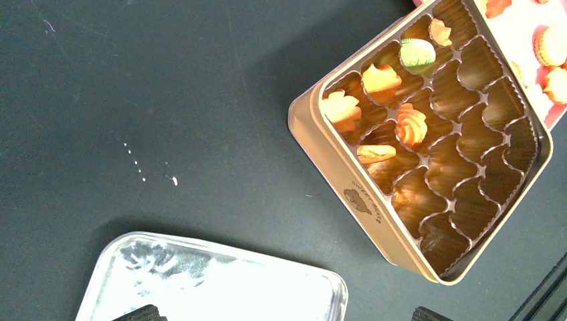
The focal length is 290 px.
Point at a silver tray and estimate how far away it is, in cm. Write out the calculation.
Location: (205, 280)
Edges: (91, 276), (339, 276)
Apparent span = 339 − 91 = 248 px
True span ≈ 17.8 cm
Depth = focal length × true span ÷ apparent span = 290 × 17.8 ÷ 248 = 20.8 cm
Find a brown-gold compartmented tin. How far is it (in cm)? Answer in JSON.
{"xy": [432, 200], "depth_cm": 22.7}
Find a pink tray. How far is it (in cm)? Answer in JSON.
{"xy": [528, 16], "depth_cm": 33.8}
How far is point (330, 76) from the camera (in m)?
0.190
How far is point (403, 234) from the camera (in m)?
0.203
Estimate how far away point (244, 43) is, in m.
0.228
